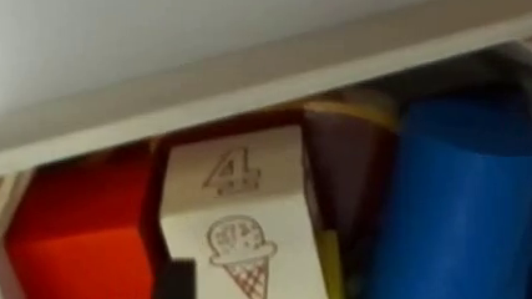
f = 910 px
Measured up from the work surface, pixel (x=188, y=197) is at 2.0 inches.
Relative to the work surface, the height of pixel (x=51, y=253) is 2.1 inches.
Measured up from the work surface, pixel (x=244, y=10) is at 0.0 inches.
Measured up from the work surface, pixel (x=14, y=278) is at 2.1 inches.
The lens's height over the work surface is 9.2 inches.
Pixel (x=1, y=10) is 0.0 inches above the work surface.
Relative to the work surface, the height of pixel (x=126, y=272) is 2.1 inches.
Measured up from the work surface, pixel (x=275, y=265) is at 2.2 inches.
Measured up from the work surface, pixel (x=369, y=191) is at 1.0 inches.
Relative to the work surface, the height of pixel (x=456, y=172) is 2.1 inches.
